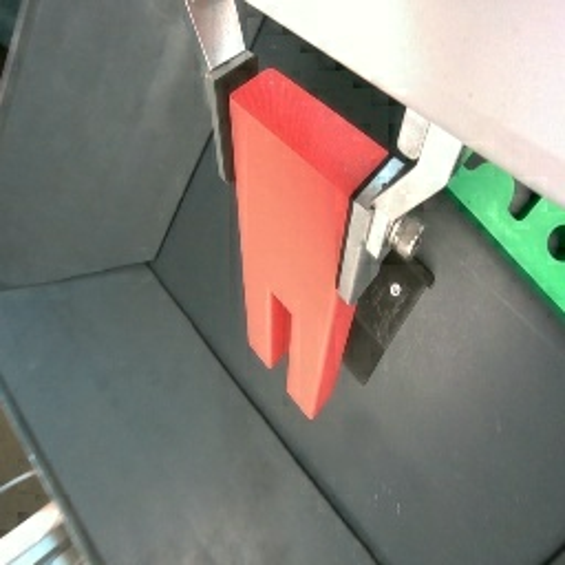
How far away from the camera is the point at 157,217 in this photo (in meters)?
0.461

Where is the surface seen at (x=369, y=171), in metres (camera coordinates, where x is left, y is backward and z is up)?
(-0.033, -0.120, 0.029)

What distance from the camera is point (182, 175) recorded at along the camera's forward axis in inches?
17.61

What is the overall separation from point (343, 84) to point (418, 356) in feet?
0.767

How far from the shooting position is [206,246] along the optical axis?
0.456m

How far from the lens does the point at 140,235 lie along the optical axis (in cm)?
46.6

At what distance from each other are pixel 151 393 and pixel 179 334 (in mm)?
67

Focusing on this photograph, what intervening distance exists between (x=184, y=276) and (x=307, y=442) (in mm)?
231

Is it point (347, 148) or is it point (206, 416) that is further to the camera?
point (206, 416)

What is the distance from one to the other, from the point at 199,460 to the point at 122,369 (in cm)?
13.1

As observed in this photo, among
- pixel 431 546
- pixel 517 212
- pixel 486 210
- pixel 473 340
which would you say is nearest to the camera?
pixel 486 210

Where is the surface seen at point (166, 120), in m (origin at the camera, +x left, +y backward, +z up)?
(0.133, -0.419, 0.149)

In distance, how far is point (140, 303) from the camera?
0.468 meters

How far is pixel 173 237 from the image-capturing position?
0.477 metres

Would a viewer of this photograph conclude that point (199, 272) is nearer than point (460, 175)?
No

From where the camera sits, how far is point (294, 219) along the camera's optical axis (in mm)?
142

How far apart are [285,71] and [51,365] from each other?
0.391m

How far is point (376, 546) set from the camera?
1.276 feet

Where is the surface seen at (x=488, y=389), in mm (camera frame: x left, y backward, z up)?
(-210, -336, -79)

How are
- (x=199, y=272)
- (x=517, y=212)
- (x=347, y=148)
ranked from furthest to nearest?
(x=199, y=272)
(x=517, y=212)
(x=347, y=148)

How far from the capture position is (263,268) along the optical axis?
18.2 centimetres

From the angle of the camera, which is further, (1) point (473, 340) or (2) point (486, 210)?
(1) point (473, 340)

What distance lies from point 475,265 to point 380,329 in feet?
0.337
